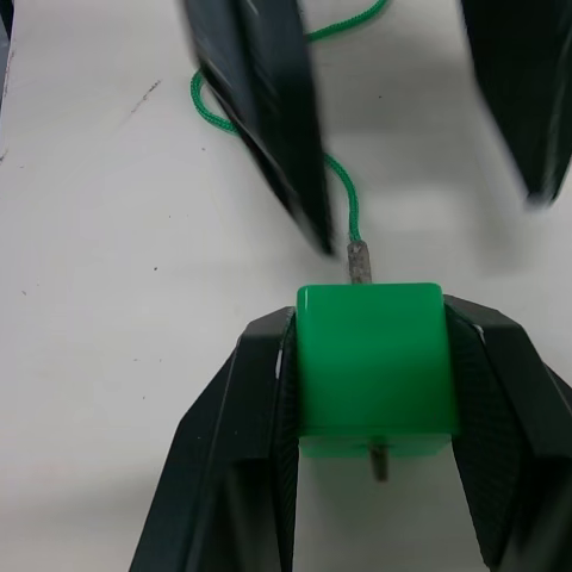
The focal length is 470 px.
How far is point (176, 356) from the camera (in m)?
0.11
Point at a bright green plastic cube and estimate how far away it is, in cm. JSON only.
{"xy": [373, 340], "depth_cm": 8.2}
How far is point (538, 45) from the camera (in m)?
0.08
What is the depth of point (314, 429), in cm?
7.7
